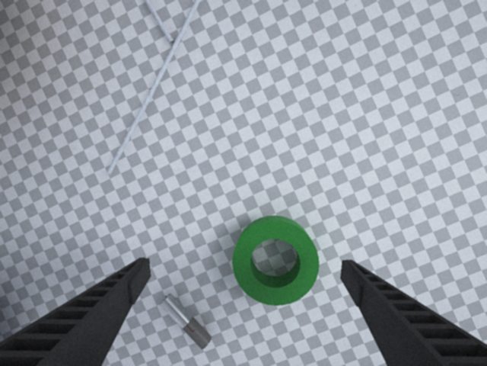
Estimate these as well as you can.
Are the gripper fingertips closer than 30 millimeters to the roll of tape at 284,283? (yes/no) -> No
the 3d offset from hand to the battery in hand frame
Tell me briefly. -> 42 millimeters to the left, 61 millimeters down and 32 millimeters forward.
To aim at the spot at 311,59, must I shift up or down in what my camera sees? Tell me briefly. -> Nudge it up.
Quick one: lateral offset from the jaws to the spot at 311,59? Tell me briefly. -> Maybe 44 millimeters to the right.
How much distance separates the camera from the spot at 311,59? Tell me briefly. -> Its depth is about 183 millimeters.
Report the horizontal and vertical correction that brings the gripper in line with the spot at 269,30. Reply in plain English. -> 16 millimeters to the right and 135 millimeters up, then it's aligned.
